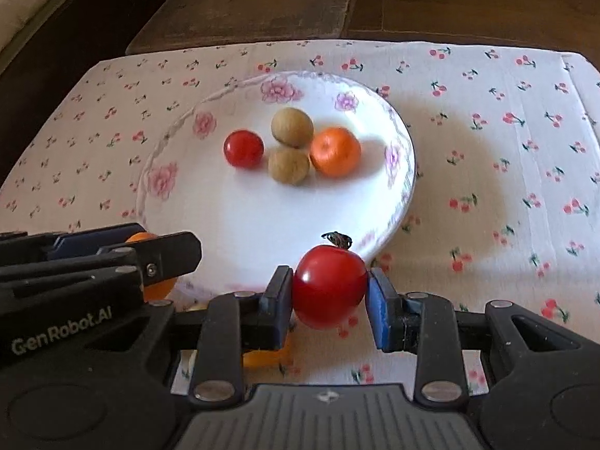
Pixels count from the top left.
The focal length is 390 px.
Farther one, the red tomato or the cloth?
The cloth

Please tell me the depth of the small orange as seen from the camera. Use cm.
Approx. 24.9 centimetres

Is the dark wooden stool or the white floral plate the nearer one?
The white floral plate

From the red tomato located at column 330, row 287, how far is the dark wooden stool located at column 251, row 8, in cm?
Approx. 39.9 centimetres

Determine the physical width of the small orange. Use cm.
Approx. 3.4 centimetres

